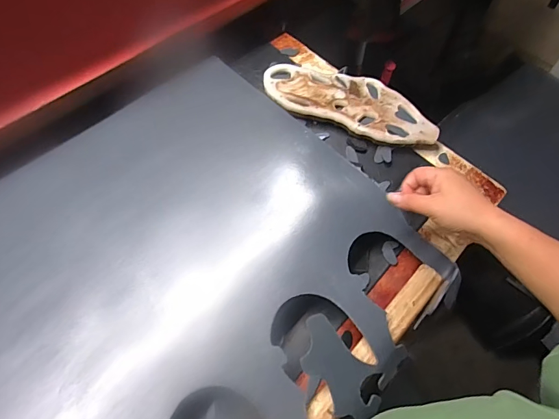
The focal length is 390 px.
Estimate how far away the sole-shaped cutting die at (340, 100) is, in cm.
62.4
